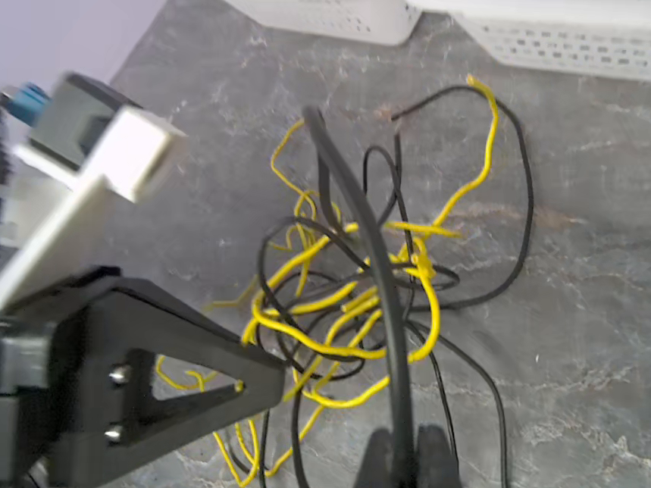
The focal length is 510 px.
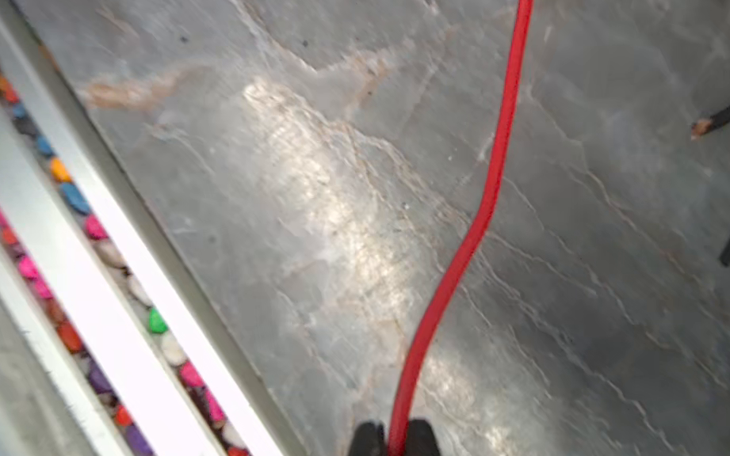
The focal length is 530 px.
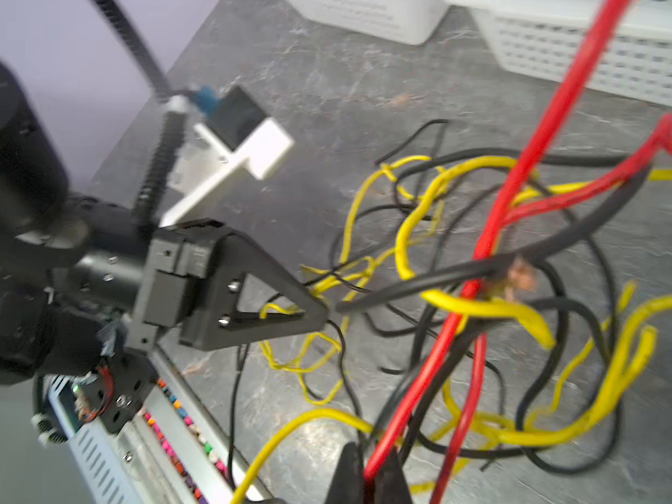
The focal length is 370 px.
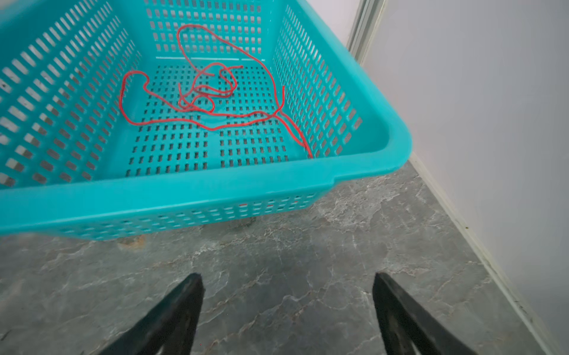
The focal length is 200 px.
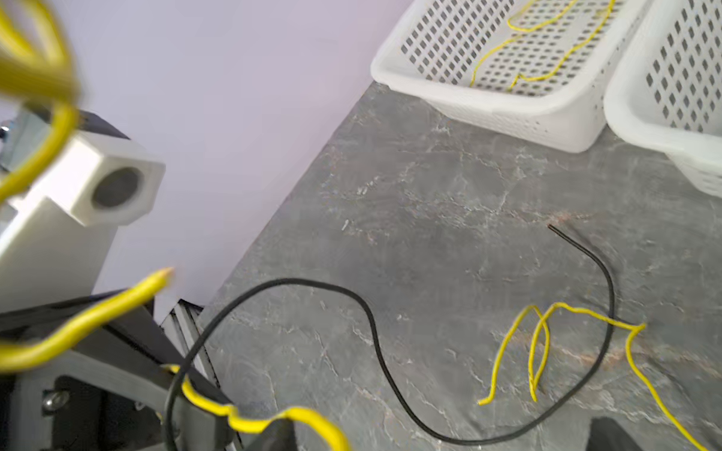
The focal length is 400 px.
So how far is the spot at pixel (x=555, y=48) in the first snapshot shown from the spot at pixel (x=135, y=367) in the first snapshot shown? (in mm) It's about 280 mm.
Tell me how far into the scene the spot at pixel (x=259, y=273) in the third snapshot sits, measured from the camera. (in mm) Looks like 233 mm.
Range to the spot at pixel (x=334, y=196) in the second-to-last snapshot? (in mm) 213 mm.
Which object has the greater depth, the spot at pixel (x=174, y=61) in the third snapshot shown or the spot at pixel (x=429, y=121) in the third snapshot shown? That would be the spot at pixel (x=174, y=61) in the third snapshot shown.
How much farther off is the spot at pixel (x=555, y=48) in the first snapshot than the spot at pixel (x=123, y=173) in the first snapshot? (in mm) 83 mm farther.
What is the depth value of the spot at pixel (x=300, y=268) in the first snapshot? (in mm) Depth: 399 mm.
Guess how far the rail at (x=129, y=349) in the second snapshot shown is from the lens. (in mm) Somewhere near 188 mm.
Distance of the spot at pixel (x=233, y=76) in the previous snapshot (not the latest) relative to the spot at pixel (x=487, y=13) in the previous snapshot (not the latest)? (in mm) roughly 315 mm
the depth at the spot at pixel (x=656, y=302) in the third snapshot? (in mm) It's roughly 219 mm from the lens.
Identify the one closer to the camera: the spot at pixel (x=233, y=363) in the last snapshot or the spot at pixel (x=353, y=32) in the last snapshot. The spot at pixel (x=233, y=363) in the last snapshot.
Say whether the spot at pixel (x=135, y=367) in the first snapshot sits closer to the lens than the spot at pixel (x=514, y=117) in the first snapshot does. yes
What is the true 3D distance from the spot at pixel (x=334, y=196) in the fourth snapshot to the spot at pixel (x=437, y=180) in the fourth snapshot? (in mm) I'd say 181 mm.
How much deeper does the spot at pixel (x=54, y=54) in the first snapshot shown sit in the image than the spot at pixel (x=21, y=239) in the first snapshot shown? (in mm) Around 459 mm, I think.
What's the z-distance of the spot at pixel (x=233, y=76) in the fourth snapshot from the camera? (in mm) About 303 mm.
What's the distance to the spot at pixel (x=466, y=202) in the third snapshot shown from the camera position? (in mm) I'd say 307 mm.
